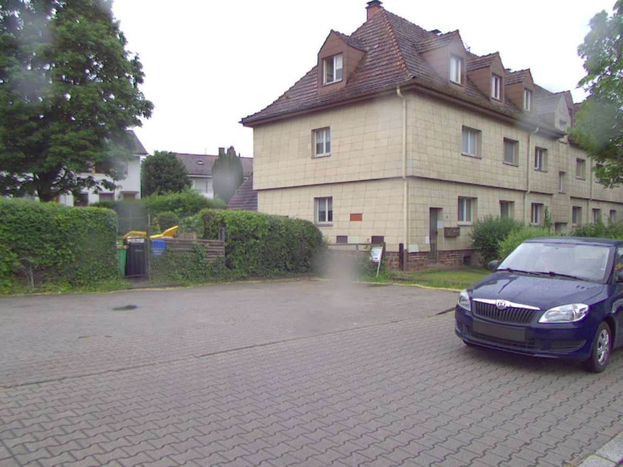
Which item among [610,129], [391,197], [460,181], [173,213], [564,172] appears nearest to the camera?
[610,129]

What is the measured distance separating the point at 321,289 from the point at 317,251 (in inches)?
197

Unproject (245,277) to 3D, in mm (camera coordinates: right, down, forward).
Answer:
(-2074, 1319, 16130)

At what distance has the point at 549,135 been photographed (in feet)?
88.2

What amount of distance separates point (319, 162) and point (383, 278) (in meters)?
6.04

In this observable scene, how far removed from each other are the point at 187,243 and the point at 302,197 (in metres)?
7.92

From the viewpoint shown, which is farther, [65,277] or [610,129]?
[610,129]

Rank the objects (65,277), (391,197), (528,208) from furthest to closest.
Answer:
(528,208) → (391,197) → (65,277)

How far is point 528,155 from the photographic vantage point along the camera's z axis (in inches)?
984

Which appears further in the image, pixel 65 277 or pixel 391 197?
pixel 391 197

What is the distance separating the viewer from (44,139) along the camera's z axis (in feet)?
83.9

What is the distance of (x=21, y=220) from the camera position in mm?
11481

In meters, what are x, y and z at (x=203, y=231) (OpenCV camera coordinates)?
(-3.47, -0.05, 16.55)

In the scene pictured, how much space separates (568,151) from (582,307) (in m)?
25.8

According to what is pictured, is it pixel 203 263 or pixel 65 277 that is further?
pixel 203 263

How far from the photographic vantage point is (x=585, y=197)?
31.6 meters

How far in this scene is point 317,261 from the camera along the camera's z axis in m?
18.5

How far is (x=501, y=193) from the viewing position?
23400mm

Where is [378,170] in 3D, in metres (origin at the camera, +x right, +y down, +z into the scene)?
(2.37, -2.14, 18.96)

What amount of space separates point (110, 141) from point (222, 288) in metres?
16.0

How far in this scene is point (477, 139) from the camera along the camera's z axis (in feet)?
71.9

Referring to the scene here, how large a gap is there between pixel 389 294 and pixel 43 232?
328 inches

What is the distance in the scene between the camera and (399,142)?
60.3 ft
